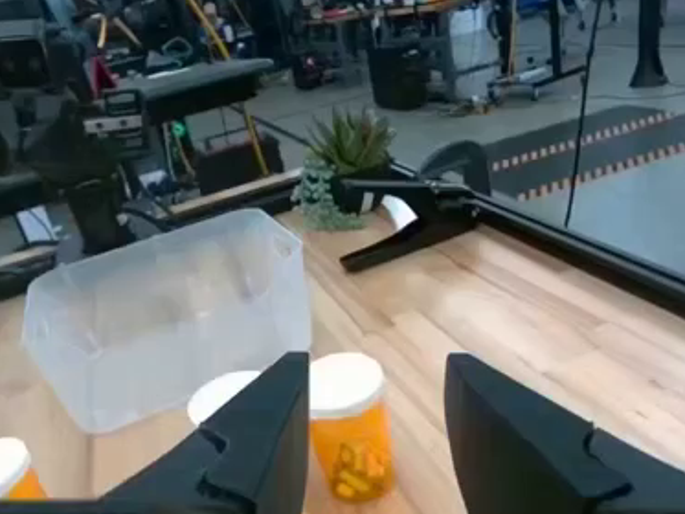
Q1. Estimate the distance between the camera and the bottle @ (348,421).
A1. 279 millimetres.

Q2. Of point (531,333) and point (658,377), which lies nearer to the camera?
A2. Point (658,377).

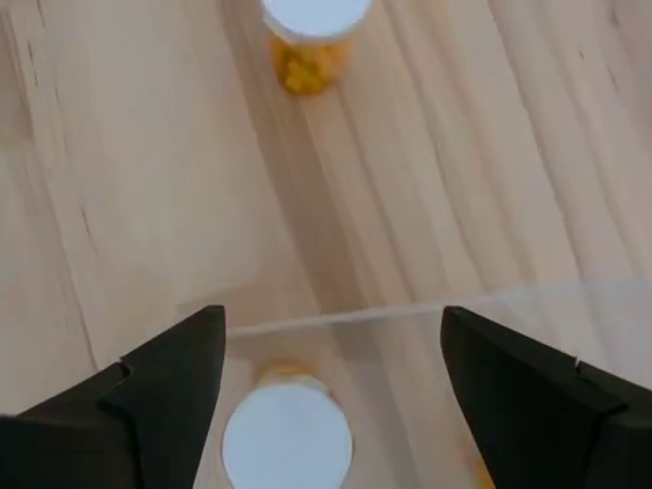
Q3. Estimate the distance between the camera and point (188,220).
A3. 226 millimetres.

Q4. Of point (16,260) and the white-capped bottle @ (288,438), which lies nearer to the camera?
A4. The white-capped bottle @ (288,438).

